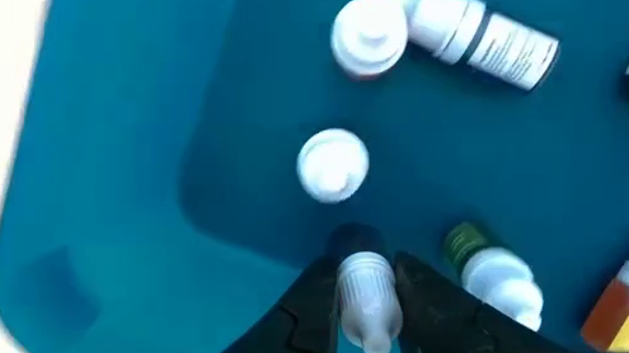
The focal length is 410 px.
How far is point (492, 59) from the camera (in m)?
0.112
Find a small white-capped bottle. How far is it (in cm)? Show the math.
Pixel: (371, 32)
Opposite edges: (339, 65), (401, 4)
Apparent size = √((401 − 339)² + (65 − 4)²) = 87 px
True size ≈ 2.0 cm
Depth = focal length × true size / apparent size = 410 × 2.0 / 87 = 9.4 cm
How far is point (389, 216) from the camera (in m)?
0.138
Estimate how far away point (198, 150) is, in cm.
13.4
